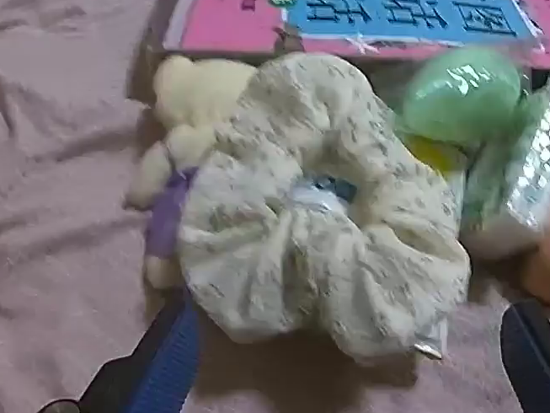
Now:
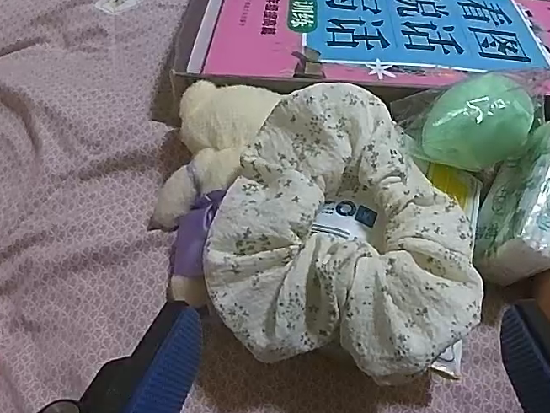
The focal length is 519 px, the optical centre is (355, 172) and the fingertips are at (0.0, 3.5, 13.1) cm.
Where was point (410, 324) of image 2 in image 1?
[392, 301]
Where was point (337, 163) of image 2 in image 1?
[315, 136]
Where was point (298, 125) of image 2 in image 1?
[274, 97]
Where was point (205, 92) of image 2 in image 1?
[180, 67]
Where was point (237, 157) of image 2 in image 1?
[212, 132]
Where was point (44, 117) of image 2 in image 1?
[19, 99]
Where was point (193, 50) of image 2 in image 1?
[170, 27]
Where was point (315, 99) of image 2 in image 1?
[291, 69]
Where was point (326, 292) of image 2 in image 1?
[303, 269]
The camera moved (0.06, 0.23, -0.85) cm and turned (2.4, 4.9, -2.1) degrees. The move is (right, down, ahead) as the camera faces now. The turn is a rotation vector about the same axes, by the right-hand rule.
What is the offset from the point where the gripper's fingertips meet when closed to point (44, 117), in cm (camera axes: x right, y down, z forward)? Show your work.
In image 1: (19, 99)
Lens distortion: too large to triangulate
Depth ≈ 23.5 cm
Right of the camera ≈ -16.3 cm
Down from the camera ≈ -2.9 cm
From the fingertips = (right, down, depth) - fingertips = (-16.3, -2.9, 23.5) - (0.0, 3.5, 13.1) = (-16.3, -6.4, 10.4) cm
Between the fingers? no
